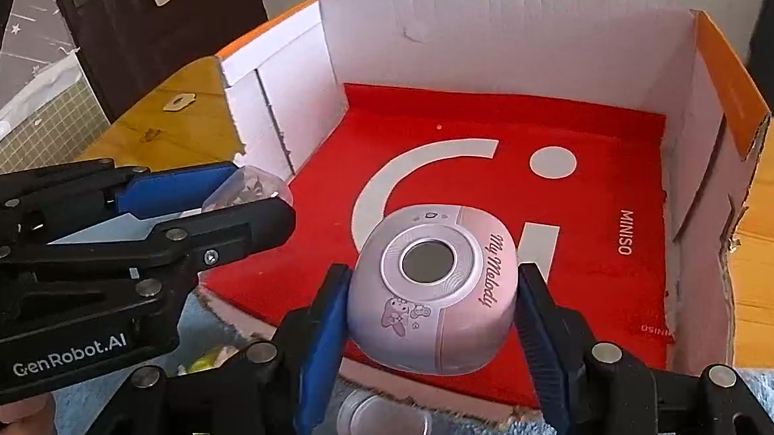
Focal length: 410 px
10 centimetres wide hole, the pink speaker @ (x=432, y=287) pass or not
Yes
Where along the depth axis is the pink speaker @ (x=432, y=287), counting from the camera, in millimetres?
103 millimetres
